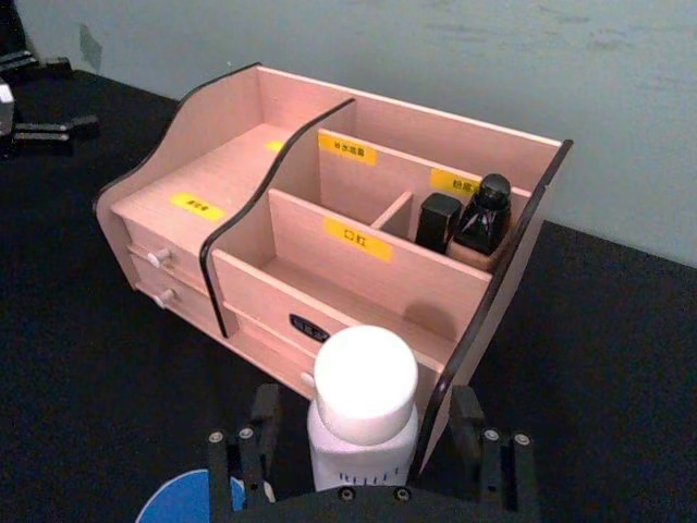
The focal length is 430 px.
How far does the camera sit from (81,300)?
0.360m

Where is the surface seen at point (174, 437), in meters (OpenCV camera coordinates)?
(-0.109, 0.113, 0.273)

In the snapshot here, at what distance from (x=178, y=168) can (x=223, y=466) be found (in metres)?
0.290

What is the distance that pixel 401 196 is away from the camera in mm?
297

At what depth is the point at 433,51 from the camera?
1.354 feet

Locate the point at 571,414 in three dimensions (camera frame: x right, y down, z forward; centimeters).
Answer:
(15.0, 10.2, 28.3)

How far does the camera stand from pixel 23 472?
25.7 centimetres

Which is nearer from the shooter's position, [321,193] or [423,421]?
[423,421]

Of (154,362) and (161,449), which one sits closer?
(161,449)

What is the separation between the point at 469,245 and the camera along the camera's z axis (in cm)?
24.4

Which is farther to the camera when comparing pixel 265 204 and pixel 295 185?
pixel 295 185

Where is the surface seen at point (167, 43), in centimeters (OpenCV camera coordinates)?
(-25.9, -31.8, 61.8)

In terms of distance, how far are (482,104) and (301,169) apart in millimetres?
212

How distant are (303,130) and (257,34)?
29.1 cm

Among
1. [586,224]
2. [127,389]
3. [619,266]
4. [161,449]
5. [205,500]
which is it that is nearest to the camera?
[205,500]

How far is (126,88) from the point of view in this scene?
712 millimetres

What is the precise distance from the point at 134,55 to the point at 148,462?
65.0 centimetres

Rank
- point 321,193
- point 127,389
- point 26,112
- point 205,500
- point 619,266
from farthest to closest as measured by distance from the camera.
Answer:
point 26,112
point 619,266
point 321,193
point 127,389
point 205,500

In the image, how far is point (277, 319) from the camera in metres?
0.270

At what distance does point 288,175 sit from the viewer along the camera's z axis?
307 mm

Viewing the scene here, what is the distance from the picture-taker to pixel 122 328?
338 mm

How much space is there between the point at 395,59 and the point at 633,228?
286mm

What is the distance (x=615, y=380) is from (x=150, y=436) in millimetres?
320
